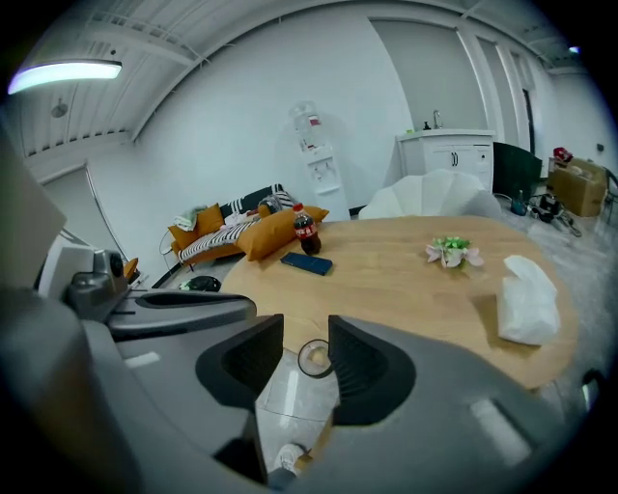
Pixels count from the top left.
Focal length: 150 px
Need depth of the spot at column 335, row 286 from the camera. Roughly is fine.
0.31 meters
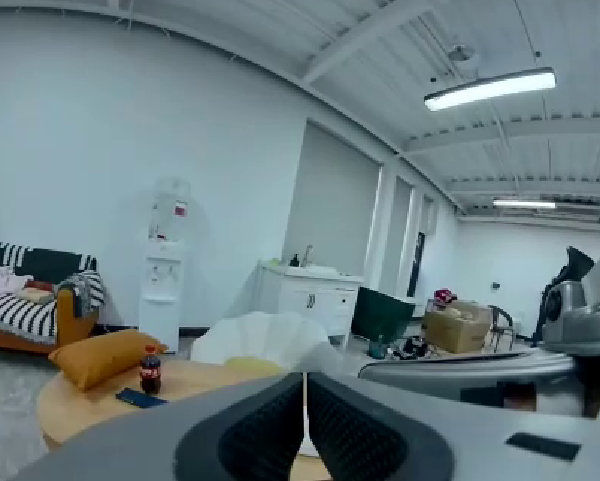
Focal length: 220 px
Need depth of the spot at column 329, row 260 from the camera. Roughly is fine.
2.78 meters
